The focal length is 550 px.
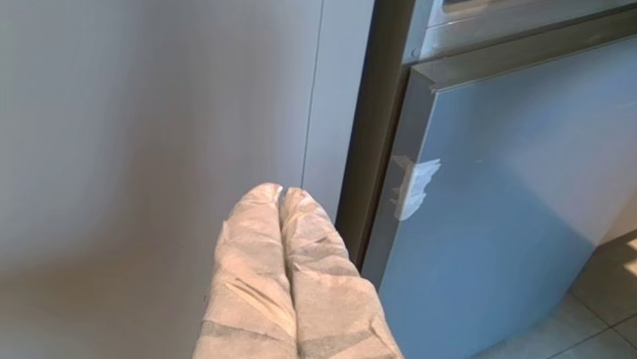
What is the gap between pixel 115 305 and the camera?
2.193ft

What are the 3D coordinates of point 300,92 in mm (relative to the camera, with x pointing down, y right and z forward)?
(-97, -24, 644)

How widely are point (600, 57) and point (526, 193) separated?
0.220 m

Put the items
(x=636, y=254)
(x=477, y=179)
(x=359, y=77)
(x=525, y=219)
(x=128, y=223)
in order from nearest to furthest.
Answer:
(x=128, y=223) → (x=359, y=77) → (x=477, y=179) → (x=525, y=219) → (x=636, y=254)

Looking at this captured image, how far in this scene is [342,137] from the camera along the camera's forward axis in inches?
28.84

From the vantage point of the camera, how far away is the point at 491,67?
0.698m

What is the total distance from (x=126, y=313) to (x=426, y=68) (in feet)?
1.561

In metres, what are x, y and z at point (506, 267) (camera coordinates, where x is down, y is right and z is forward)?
(0.162, 0.334, 1.058)

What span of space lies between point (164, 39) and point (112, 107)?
0.080 m

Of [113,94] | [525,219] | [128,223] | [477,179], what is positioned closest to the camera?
[113,94]

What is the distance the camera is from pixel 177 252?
26.58 inches

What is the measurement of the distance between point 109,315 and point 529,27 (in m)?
0.649

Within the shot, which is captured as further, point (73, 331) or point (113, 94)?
point (73, 331)

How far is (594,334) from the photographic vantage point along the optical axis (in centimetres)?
143.4

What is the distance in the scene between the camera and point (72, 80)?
473 millimetres

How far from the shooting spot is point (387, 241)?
2.607ft

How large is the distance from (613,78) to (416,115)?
1.086 ft

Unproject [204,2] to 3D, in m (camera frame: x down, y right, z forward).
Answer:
(-0.160, -0.105, 0.510)

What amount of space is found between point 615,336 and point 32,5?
1.481 meters

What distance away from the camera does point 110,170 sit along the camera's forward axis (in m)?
0.550

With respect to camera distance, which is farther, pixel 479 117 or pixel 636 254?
pixel 636 254

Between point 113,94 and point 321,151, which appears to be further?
point 321,151

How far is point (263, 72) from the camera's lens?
596mm
